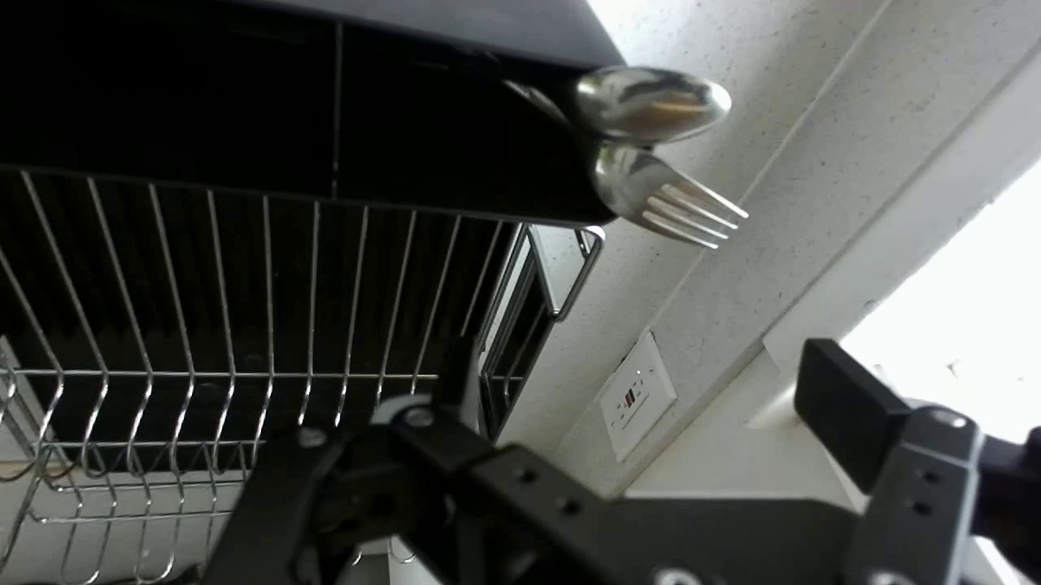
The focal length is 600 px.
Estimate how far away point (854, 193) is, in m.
0.394
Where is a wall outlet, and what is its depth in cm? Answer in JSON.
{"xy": [638, 396], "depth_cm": 60.0}
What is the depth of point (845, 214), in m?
0.399
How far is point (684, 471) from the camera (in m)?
0.551
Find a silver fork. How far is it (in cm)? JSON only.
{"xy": [648, 192], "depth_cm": 20.1}
